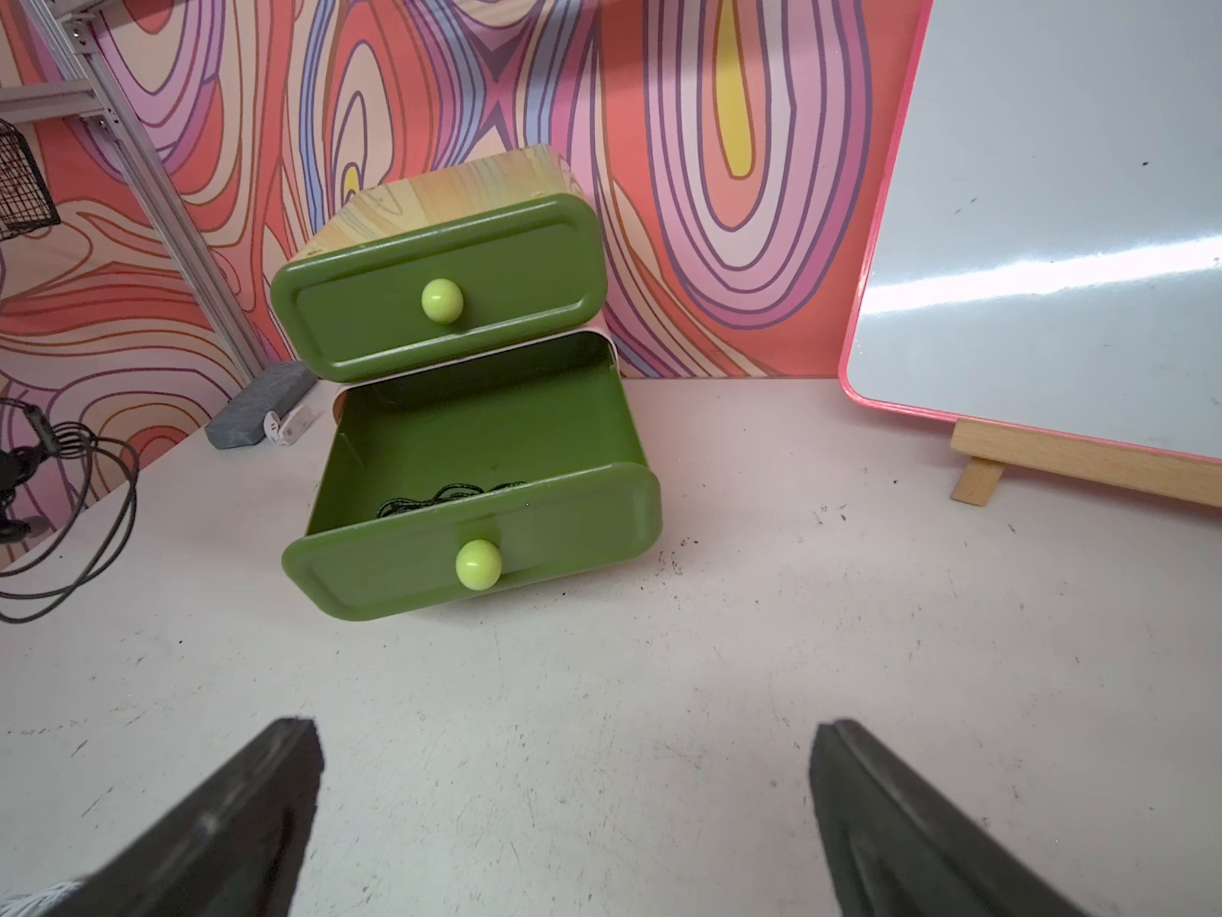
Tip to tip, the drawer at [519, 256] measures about 20.4 cm.
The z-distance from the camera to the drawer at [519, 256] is 31.5 cm.
